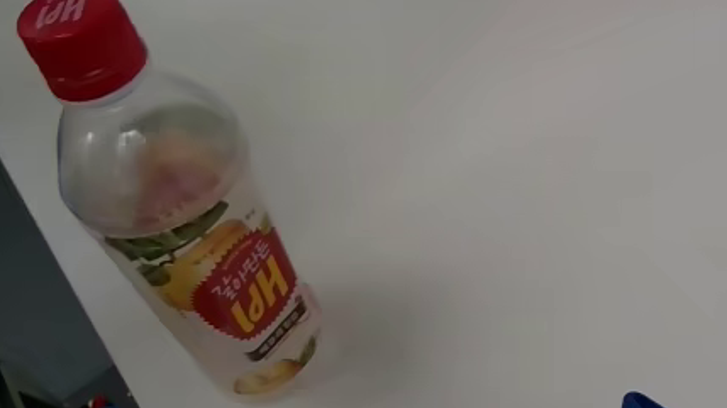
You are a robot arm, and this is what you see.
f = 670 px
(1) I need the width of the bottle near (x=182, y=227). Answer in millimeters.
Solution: Roughly 63 mm.
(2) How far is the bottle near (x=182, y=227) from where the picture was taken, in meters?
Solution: It's 0.228 m away.
